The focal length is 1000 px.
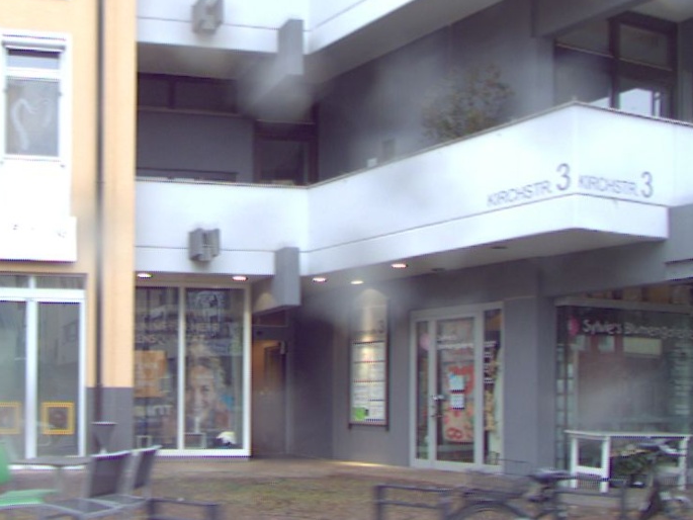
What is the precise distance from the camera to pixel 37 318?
14.4 m

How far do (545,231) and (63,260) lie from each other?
6.64 metres

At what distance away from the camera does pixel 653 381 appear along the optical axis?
16.4m

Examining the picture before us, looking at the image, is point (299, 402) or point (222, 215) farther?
point (299, 402)

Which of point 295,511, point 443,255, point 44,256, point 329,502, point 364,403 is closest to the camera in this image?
point 295,511

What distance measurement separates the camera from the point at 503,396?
15.0 m

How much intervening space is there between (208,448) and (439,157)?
6.20 metres

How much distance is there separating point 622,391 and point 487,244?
332 cm

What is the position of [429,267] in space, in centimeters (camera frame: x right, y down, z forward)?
(124, 13, 1645)

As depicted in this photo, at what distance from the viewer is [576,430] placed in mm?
14475

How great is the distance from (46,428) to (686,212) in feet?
29.2

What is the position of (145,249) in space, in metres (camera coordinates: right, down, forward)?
(-3.14, -0.20, 15.56)

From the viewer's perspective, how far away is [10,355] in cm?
1421

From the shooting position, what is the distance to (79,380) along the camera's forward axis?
1441 cm

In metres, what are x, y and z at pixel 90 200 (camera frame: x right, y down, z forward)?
(-3.79, -0.89, 14.71)

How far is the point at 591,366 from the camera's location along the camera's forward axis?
17.0 m

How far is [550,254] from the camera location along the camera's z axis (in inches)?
578

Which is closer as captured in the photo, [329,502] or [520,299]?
[329,502]

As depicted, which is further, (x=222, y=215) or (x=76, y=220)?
(x=222, y=215)

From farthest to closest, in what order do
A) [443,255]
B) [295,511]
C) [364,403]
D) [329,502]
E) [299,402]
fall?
[299,402]
[364,403]
[443,255]
[329,502]
[295,511]

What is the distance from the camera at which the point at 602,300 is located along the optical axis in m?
15.2

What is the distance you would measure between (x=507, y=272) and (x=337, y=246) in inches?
98.9

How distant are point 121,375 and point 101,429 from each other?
98 cm
